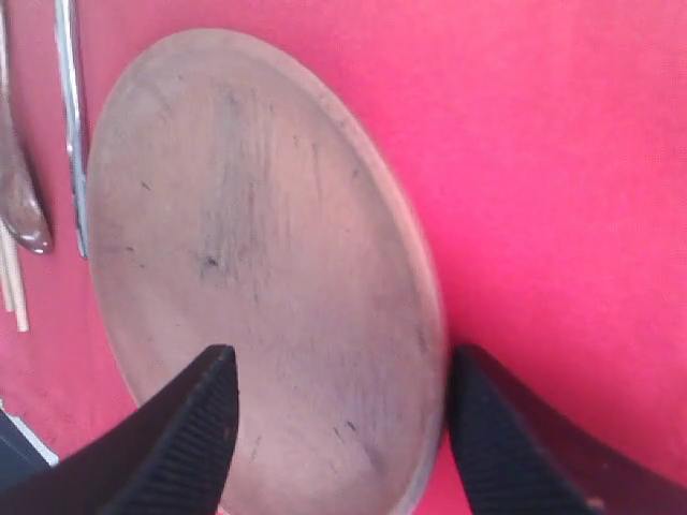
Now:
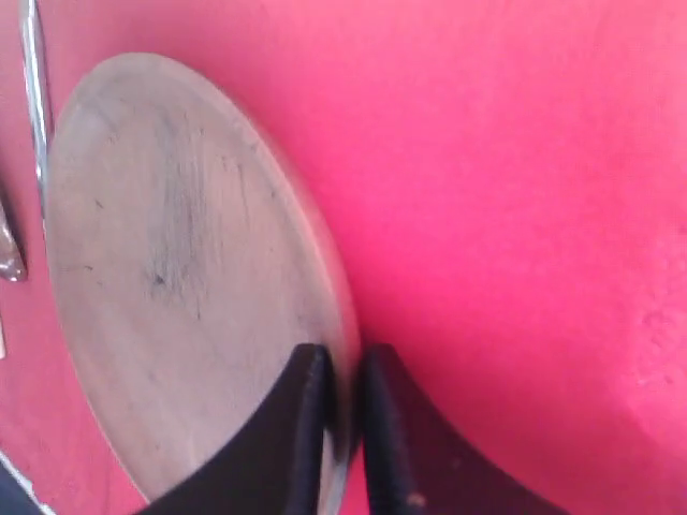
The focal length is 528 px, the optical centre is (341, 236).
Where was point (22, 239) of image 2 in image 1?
[49, 213]
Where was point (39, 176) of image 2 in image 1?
[70, 153]
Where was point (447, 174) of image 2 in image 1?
[508, 157]
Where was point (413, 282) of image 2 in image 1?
[466, 257]
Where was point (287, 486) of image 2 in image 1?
on the gripper
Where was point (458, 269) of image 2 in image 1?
[513, 246]
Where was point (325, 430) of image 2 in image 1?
on the gripper
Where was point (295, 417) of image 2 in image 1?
on the gripper
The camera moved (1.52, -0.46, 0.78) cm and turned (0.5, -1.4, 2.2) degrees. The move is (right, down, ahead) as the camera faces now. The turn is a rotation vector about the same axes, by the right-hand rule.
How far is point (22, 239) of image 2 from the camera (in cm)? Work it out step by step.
Same point in image 1: (49, 213)
Lens distortion: small
Corrected for the turn = (49, 213) rotated by (-0.5, 1.4, -2.2) degrees = (65, 229)
Shift in x = 65 - 22 = 43 px
Pixels from centre = 65 - 341 = -276 px
Depth = (focal length * move right - pixels from centre * move ahead) / shift = (528 * 1.52 - (-276) * 0.78) / 43 = (802.56 - (-215.28)) / 43 = 1017.84 / 43 = 23.7 cm
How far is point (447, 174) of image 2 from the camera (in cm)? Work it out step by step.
Same point in image 1: (508, 157)
Lens distortion: small
Corrected for the turn = (508, 157) rotated by (-0.5, 1.4, -2.2) degrees = (519, 154)
Shift in x = 519 - 447 = 72 px
Pixels from centre = 519 - 341 = 178 px
Depth = (focal length * move right - pixels from centre * move ahead) / shift = (528 * 1.52 - 178 * 0.78) / 72 = (802.56 - 138.84) / 72 = 663.72 / 72 = 9.2 cm
